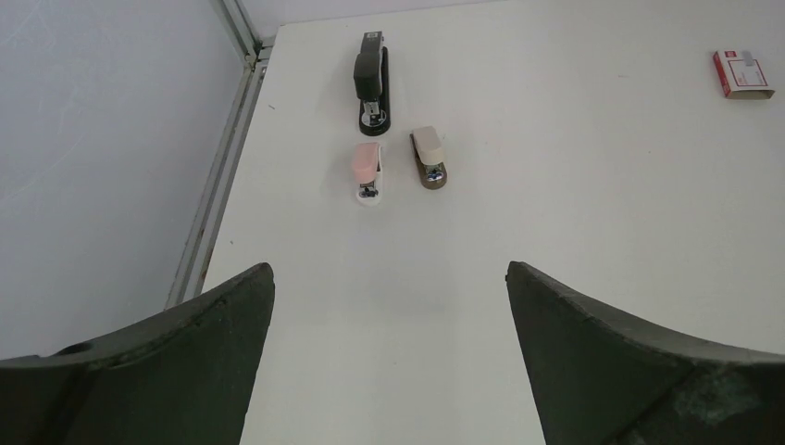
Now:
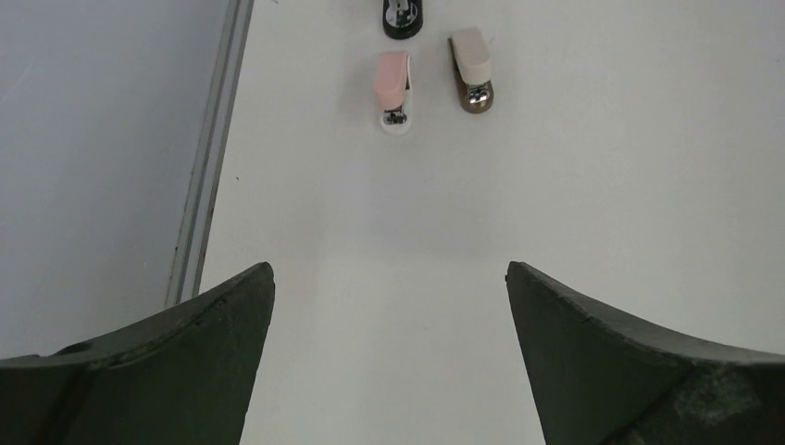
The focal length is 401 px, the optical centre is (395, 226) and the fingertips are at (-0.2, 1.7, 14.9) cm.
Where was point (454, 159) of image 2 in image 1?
[418, 225]
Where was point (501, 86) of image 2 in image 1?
[452, 170]
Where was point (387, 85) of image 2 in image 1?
[362, 165]
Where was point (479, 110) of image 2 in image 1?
[435, 187]
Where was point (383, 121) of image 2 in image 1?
[359, 195]
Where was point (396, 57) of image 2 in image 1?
[369, 146]
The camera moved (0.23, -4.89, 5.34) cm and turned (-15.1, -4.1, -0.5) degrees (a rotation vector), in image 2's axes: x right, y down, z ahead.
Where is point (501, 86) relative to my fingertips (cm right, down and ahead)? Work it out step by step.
Match in image 1: (452, 170)
Lens distortion: small
With the camera's turn undone = (452, 170) rotated by (15.1, 4.1, 0.5) degrees = (488, 54)
Parallax in y = 54 - 86 = -32 px
Pixels from centre = 54 - 226 = -172 px
Depth = (focal length × move down - pixels from centre × move ahead) / parallax = (401 × (-4.89) - (-172) × 5.34) / (-32) = (-1960.89 - (-918.48)) / (-32) = -1042.41 / (-32) = 32.6 cm
Right of the camera = (x - centre x) × depth / focal length = (501 - 395) × 32.6 / 401 = 8.6 cm
Down from the camera = (y - centre y) × depth / focal length = (86 - 226) × 32.6 / 401 = -11.4 cm
Offset = (right, down, depth) - fingertips = (8.6, -11.4, 32.6) - (-0.2, 1.7, 14.9) = (8.8, -13.1, 17.7) cm
If I closed now, would that point be between the fingertips? no
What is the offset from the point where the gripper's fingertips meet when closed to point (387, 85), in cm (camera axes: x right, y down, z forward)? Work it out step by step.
Match in image 1: (362, 165)
Lens distortion: small
With the camera's turn undone = (362, 165) rotated by (15.1, 4.1, 0.5) degrees = (391, 50)
Parallax in y = 50 - 85 = -35 px
Pixels from centre = 50 - 226 = -176 px
Depth = (focal length × move down - pixels from centre × move ahead) / parallax = (401 × (-4.89) - (-176) × 5.34) / (-35) = (-1960.89 - (-939.84)) / (-35) = -1021.05 / (-35) = 29.2 cm
Right of the camera = (x - centre x) × depth / focal length = (387 - 395) × 29.2 / 401 = -0.6 cm
Down from the camera = (y - centre y) × depth / focal length = (85 - 226) × 29.2 / 401 = -10.3 cm
Offset = (right, down, depth) - fingertips = (-0.6, -10.3, 29.2) - (-0.2, 1.7, 14.9) = (-0.4, -12.0, 14.3) cm
If I closed now, would that point be between the fingertips? no
